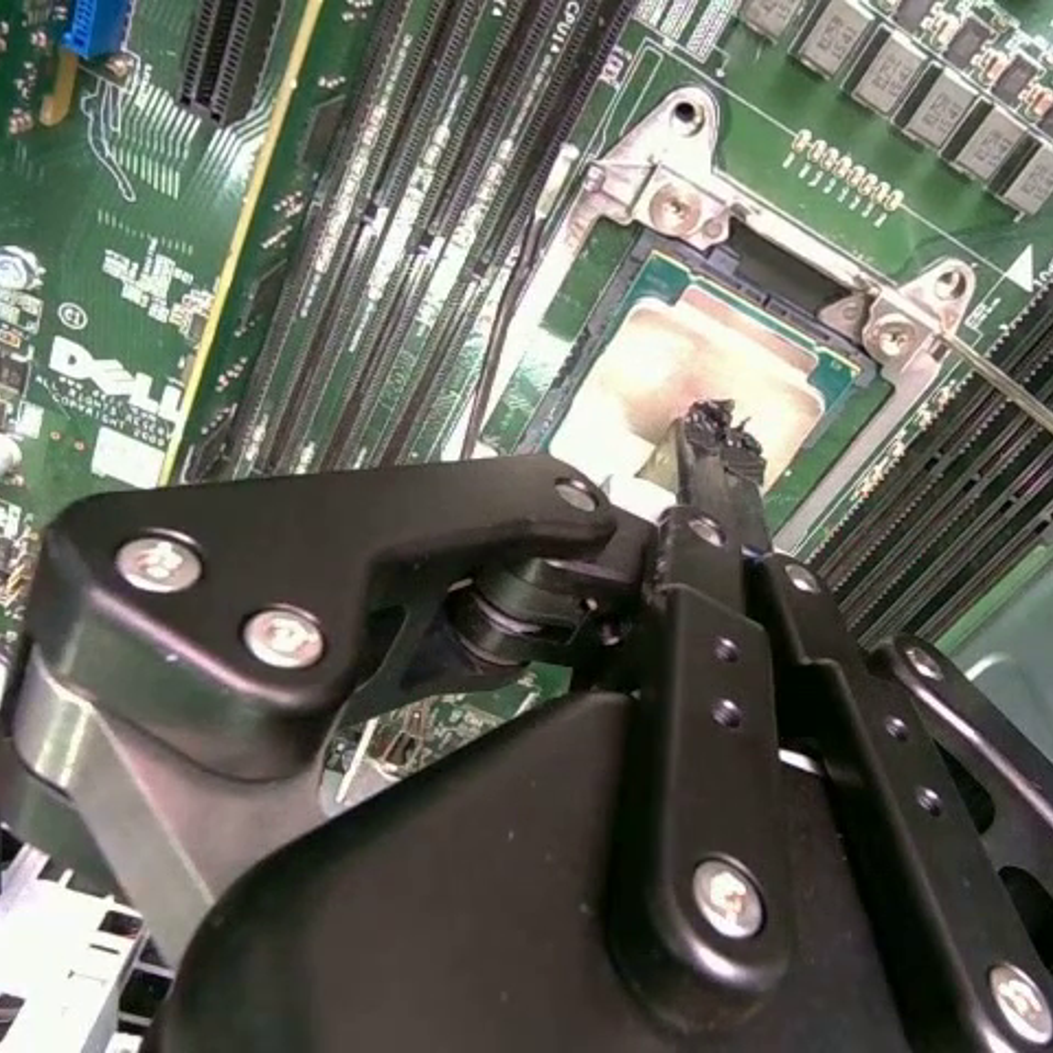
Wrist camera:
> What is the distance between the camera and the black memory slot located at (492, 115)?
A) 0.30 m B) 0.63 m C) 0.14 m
C) 0.14 m
